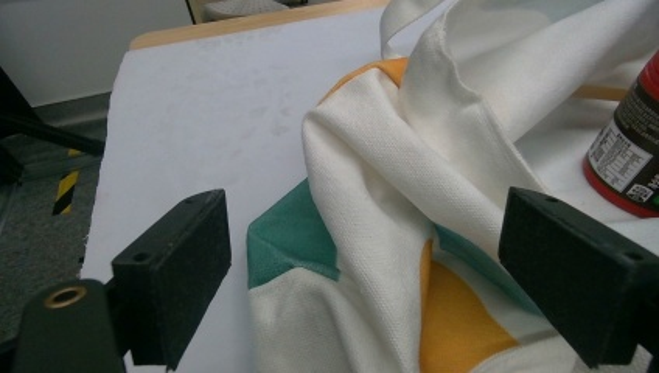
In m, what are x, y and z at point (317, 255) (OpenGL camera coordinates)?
(-0.005, -0.030, -0.146)

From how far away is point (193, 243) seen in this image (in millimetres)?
77

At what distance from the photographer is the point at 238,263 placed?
0.172 meters

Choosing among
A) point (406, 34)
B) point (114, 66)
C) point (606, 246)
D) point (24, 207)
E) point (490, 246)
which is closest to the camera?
point (606, 246)

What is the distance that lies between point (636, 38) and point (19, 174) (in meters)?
1.487

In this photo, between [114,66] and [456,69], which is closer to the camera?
[456,69]

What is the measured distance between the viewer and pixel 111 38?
116.0 cm

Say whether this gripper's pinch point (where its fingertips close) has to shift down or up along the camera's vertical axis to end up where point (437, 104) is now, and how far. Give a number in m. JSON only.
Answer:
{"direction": "up", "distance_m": 0.039}

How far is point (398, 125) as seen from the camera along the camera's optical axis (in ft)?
0.426

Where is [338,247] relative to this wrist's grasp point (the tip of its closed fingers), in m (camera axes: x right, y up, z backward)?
(-0.007, -0.016, -0.009)

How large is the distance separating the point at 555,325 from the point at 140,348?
0.089m

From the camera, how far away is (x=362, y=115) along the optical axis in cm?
13.6

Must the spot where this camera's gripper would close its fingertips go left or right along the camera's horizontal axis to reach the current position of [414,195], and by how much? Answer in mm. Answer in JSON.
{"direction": "right", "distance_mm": 21}

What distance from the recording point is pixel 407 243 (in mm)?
122

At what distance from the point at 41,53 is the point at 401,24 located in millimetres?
1376

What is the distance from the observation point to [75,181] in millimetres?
1074

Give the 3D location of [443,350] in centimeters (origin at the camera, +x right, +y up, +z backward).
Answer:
(4.6, -6.6, -13.3)

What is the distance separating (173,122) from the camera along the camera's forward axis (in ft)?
0.829

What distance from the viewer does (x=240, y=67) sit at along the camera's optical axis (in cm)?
30.4

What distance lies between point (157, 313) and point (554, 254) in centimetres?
8.5

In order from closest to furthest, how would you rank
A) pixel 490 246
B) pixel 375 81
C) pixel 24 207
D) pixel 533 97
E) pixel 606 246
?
1. pixel 606 246
2. pixel 490 246
3. pixel 375 81
4. pixel 533 97
5. pixel 24 207

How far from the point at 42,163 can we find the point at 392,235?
1.409 meters

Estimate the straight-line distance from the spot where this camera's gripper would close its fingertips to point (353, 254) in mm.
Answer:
17

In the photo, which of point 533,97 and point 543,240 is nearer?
point 543,240

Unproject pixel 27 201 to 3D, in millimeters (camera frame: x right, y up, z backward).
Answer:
(-927, -48, -1027)

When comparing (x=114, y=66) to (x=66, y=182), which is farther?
(x=114, y=66)

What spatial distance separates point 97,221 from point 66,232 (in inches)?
38.27
